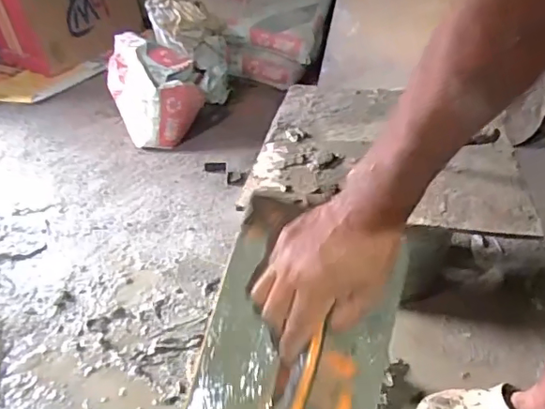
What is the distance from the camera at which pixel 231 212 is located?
1.432 m

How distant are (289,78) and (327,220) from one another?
1724mm

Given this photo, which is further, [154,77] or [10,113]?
[10,113]

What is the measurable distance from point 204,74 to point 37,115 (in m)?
0.616

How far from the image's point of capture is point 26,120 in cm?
185.8

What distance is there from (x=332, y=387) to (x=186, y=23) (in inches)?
58.67

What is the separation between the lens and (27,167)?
1611 millimetres

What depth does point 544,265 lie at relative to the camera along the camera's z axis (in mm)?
1188

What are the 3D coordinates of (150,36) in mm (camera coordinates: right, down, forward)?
(-597, -824, 2583)

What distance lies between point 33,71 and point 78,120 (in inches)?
20.98

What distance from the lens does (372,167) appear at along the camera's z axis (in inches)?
15.86

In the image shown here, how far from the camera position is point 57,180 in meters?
1.565

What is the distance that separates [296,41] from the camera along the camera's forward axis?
2023 mm

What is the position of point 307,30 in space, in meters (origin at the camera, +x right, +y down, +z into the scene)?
(0.130, -0.654, 1.986)

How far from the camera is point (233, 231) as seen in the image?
137.4 cm

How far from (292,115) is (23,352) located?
2.380 ft

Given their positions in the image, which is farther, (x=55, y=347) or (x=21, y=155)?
(x=21, y=155)

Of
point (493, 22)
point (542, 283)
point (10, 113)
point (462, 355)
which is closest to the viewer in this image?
point (493, 22)

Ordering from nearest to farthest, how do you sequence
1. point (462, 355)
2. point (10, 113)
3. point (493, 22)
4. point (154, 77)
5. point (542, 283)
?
point (493, 22), point (462, 355), point (542, 283), point (154, 77), point (10, 113)

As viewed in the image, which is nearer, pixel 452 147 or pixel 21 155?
pixel 452 147

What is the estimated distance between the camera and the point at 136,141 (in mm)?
1722

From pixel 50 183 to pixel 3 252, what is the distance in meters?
0.312

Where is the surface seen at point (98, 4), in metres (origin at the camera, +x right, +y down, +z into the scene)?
(-0.781, -0.896, 2.361)
